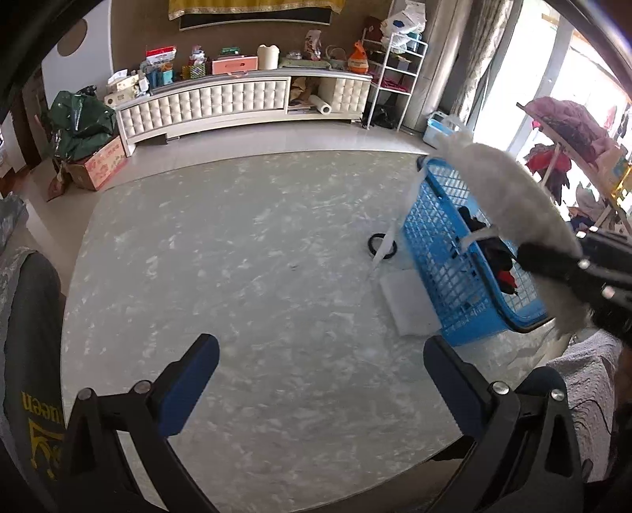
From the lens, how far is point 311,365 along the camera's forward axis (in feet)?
0.81

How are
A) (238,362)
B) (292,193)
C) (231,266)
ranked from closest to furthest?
1. (238,362)
2. (231,266)
3. (292,193)

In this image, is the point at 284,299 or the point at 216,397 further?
the point at 284,299

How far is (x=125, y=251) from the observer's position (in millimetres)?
281

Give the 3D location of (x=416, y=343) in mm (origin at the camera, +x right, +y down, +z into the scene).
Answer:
(120, 98, 275)

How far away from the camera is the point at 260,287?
289mm

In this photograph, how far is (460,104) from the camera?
4.562ft

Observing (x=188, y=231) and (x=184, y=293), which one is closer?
(x=184, y=293)

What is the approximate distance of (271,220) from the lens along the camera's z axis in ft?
1.16

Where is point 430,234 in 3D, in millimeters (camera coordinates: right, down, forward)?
(145, -41, 293)

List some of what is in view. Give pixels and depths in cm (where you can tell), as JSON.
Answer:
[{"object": "small black ring", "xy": [381, 245]}, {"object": "blue plastic lattice basket", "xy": [446, 260], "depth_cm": 26.1}]

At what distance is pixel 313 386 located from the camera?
23.3cm

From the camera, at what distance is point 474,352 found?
274mm

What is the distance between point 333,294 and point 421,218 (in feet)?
0.52

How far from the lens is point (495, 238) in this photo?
262mm

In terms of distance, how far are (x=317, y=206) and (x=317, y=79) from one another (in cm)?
161.0

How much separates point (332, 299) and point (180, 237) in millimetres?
235

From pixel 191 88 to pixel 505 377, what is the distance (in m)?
1.67
